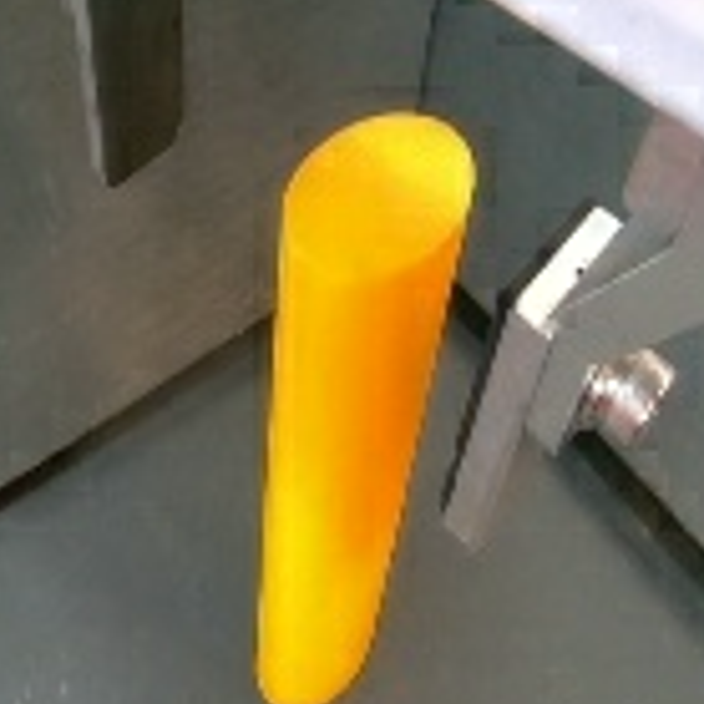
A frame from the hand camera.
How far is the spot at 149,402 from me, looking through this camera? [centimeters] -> About 22.2 centimetres from the camera.
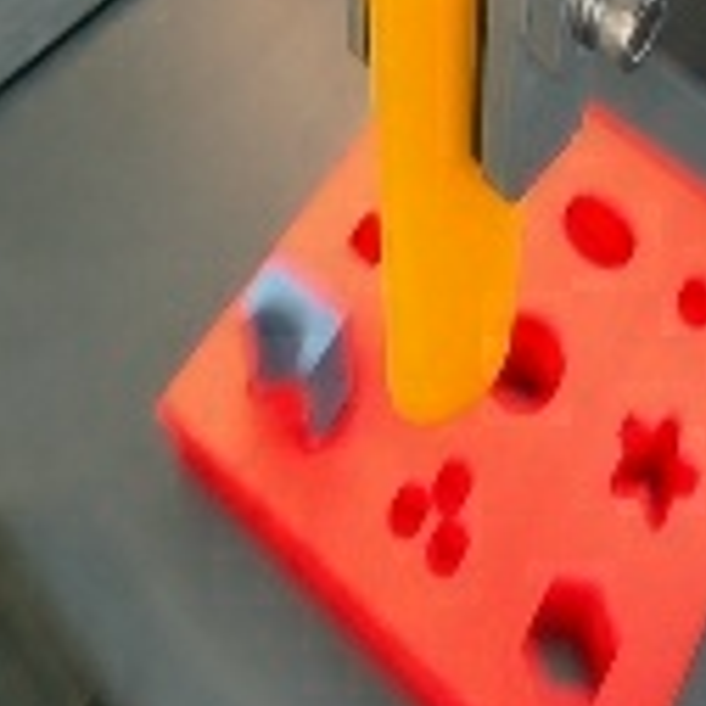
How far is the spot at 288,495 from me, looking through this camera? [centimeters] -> About 37.9 centimetres from the camera.
